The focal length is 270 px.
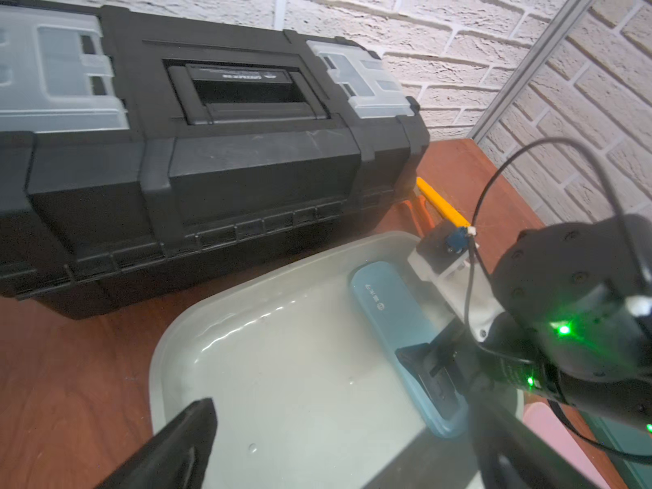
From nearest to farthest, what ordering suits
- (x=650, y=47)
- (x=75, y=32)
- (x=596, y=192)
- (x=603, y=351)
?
(x=603, y=351) → (x=75, y=32) → (x=650, y=47) → (x=596, y=192)

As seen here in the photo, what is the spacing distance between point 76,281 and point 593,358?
335mm

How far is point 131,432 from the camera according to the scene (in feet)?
0.826

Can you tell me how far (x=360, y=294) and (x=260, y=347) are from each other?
138mm

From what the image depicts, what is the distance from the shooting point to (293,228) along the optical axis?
28.8cm

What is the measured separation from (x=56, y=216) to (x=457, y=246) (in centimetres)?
28.3

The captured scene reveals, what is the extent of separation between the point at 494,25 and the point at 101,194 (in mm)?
658

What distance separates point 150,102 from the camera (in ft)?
0.701

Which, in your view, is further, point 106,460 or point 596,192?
point 596,192

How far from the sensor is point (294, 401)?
11.32 inches

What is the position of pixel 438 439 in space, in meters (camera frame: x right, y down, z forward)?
(0.127, 0.206, 0.294)

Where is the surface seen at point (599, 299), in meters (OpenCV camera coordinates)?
(0.137, 0.026, 0.126)

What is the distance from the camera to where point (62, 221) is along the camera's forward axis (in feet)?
0.612

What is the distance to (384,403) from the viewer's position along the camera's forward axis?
1.010 feet

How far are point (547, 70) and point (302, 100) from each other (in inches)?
25.45

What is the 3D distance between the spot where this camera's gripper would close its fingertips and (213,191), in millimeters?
185

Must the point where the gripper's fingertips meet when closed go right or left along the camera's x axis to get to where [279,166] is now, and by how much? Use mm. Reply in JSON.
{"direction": "left", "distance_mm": 45}

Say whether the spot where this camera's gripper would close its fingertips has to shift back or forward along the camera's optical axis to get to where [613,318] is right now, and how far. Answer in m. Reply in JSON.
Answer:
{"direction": "forward", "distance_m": 0.030}

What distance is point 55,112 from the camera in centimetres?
18.6

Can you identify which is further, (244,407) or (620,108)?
(620,108)

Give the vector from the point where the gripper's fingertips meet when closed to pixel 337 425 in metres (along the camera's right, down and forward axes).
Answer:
(0.006, 0.127, 0.192)

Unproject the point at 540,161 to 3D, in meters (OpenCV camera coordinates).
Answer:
(0.522, -0.187, 0.633)

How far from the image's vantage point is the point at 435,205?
0.524 metres

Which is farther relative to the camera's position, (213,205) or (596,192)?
(596,192)

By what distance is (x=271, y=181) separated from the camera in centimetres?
24.5

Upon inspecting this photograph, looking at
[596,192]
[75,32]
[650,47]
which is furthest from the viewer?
[596,192]

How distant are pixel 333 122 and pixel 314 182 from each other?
0.183 ft
